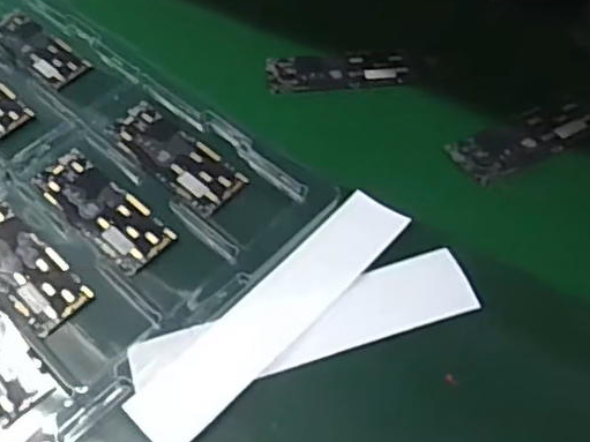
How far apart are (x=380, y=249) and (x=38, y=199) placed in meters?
0.252

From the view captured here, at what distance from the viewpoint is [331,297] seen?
0.457 meters

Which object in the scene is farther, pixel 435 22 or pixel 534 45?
pixel 435 22

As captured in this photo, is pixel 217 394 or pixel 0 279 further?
pixel 0 279

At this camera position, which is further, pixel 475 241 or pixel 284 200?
pixel 475 241

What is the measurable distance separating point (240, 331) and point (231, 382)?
0.034 metres

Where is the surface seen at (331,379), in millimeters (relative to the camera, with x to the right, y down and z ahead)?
(21, 94, 433)

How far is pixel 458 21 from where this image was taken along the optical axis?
1.040m

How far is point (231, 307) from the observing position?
0.456 metres

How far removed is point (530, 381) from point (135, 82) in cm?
36.8

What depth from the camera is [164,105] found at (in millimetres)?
563

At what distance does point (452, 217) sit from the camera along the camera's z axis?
0.755 m

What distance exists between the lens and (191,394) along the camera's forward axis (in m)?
0.425

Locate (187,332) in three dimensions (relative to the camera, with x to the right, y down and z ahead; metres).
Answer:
(-0.068, 0.071, 0.447)

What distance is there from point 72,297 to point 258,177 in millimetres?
157

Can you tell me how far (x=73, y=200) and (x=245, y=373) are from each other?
0.190 metres

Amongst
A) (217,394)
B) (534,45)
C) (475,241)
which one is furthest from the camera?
(534,45)

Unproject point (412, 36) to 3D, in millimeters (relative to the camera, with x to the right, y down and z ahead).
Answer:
(182, -288, 1113)

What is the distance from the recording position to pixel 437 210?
0.766 metres

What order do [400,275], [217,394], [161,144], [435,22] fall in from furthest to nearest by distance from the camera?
[435,22] > [161,144] > [400,275] > [217,394]

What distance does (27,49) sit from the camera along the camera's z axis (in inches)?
23.84

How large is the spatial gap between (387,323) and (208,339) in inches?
4.37

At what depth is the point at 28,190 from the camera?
518 millimetres
